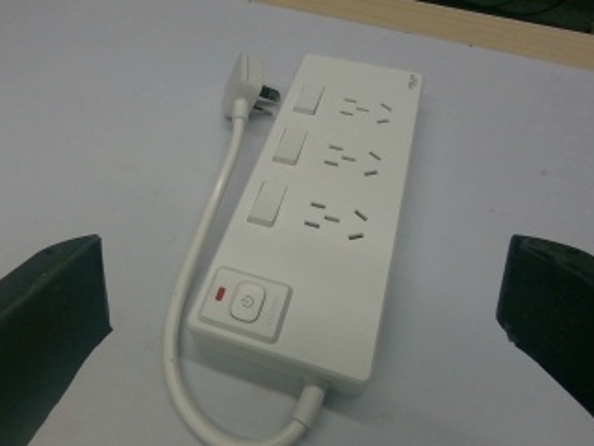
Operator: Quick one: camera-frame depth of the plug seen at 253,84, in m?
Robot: 0.263 m
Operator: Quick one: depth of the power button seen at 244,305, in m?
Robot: 0.186 m
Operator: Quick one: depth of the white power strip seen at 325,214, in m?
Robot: 0.218 m
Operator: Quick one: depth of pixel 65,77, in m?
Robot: 0.309 m
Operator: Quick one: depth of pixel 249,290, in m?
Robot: 0.189 m
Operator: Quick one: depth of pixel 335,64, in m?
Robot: 0.288 m
